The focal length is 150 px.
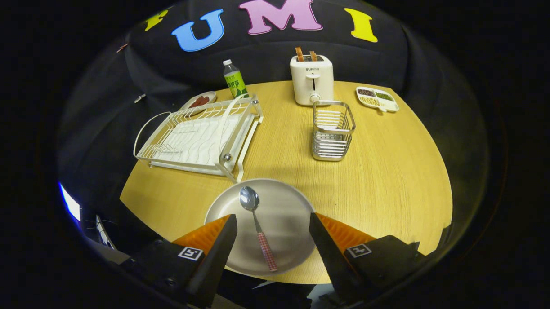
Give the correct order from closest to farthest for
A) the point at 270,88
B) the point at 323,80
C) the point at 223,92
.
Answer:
the point at 323,80 → the point at 270,88 → the point at 223,92

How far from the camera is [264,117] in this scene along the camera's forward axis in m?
0.430

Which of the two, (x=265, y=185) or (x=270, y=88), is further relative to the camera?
(x=270, y=88)

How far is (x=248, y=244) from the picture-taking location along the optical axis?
0.659 feet

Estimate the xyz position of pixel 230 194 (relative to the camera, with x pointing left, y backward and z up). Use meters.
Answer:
(0.084, -0.256, -0.085)

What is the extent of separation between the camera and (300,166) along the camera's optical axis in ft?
0.954

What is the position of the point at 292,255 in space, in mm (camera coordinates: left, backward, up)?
(-28, -171, -174)

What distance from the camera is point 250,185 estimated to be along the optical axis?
0.259m

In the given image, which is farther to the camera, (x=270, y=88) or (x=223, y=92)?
(x=223, y=92)

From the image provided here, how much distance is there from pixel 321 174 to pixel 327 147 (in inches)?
2.34

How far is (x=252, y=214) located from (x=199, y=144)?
0.285 m

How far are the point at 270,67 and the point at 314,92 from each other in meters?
0.384

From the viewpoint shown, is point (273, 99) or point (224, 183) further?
point (273, 99)

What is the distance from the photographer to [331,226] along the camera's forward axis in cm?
10.8

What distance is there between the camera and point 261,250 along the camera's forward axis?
0.188 meters

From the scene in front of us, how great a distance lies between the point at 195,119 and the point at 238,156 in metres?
0.333

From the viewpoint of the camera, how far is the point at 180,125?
496mm

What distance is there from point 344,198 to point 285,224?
113mm

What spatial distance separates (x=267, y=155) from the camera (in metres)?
0.329

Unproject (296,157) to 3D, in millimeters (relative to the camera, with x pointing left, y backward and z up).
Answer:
(-44, -307, -8)

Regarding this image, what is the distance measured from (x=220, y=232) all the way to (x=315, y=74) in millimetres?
416

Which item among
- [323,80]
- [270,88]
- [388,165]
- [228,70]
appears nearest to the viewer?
[388,165]

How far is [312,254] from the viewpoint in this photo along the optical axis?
0.170 metres
